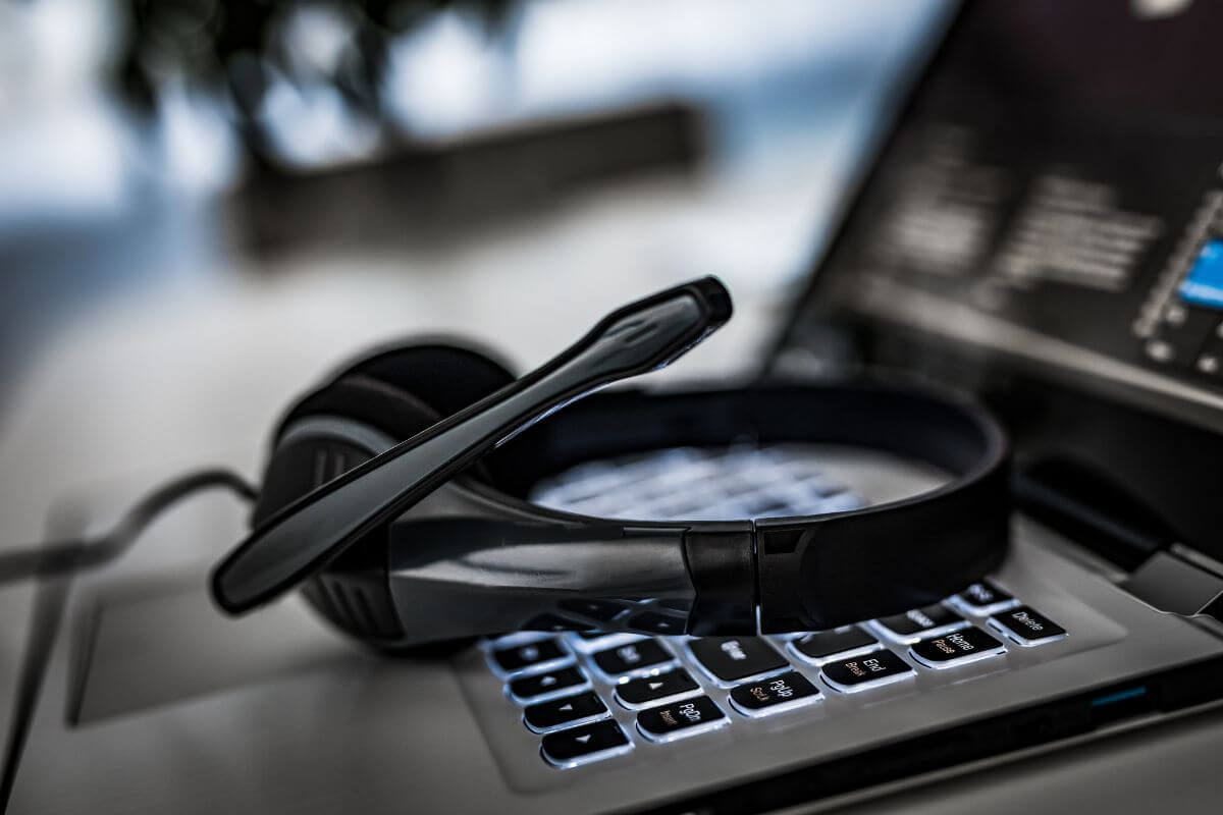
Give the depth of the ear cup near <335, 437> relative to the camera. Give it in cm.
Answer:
33.0 cm
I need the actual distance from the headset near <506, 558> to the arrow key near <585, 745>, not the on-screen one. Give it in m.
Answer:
0.043 m
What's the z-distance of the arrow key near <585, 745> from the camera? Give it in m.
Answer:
0.294 m
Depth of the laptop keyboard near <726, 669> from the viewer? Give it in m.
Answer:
0.311 m
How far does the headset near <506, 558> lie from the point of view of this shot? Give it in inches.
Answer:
12.5 in
